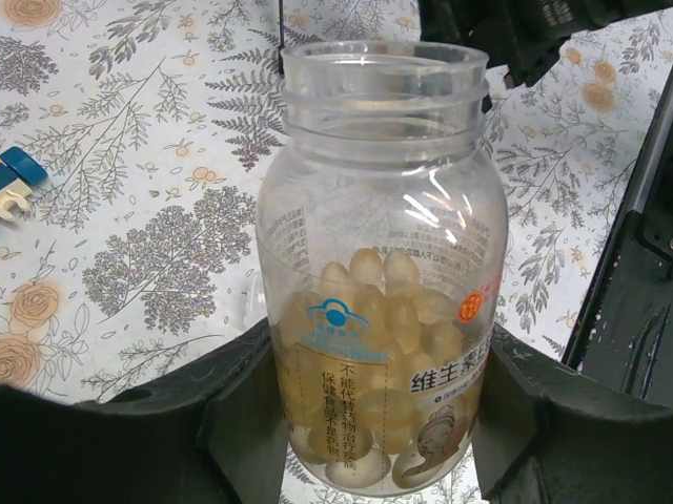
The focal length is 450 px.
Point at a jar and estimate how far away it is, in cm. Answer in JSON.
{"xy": [383, 221], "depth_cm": 7.0}
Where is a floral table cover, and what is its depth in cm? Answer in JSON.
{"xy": [92, 294], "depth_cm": 30.5}
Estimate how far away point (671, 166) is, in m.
0.45
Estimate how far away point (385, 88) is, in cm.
6.5
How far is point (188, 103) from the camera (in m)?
0.37
